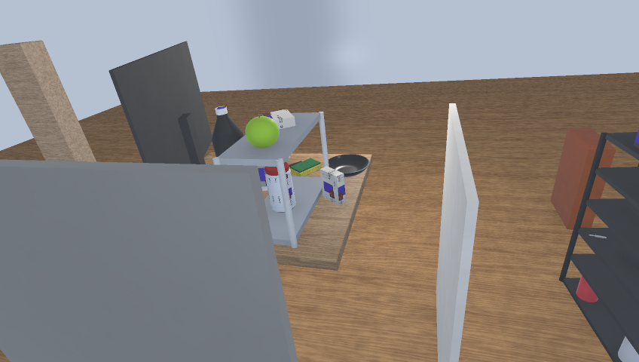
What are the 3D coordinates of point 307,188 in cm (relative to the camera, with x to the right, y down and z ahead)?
(-3.7, 2.3, 109.1)

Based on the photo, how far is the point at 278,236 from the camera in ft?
2.890

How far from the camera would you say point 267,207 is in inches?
39.81

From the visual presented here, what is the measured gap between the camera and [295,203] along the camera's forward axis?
1.001 meters

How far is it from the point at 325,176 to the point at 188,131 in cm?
41.8

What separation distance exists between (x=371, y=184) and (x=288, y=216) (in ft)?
5.712

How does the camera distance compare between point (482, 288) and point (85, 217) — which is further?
point (482, 288)

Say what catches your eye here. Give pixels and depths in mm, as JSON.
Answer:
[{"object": "box", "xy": [282, 118], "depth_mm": 930}, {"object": "jar", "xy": [276, 189], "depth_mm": 938}, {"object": "bowl", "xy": [349, 164], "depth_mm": 1239}]

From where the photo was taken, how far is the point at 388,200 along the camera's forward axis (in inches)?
89.93

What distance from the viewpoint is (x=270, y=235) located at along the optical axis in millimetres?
413

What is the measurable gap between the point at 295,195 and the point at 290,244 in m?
0.221

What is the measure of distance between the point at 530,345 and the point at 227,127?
1329 millimetres

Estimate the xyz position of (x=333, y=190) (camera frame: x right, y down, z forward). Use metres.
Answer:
(0.041, 0.027, 1.005)

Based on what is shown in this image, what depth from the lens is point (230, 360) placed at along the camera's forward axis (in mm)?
541

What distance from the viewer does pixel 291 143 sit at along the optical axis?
835mm

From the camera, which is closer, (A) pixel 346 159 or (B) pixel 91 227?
(B) pixel 91 227

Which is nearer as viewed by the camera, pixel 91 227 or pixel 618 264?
pixel 91 227

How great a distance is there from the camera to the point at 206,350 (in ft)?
1.790
